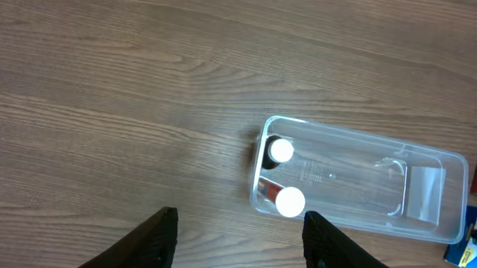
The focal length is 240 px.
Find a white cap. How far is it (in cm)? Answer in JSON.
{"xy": [291, 197], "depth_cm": 27.5}
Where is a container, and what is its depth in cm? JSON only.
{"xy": [383, 184], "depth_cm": 44.4}
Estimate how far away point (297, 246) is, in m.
0.41
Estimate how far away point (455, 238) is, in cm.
34.6
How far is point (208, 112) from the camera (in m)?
0.41
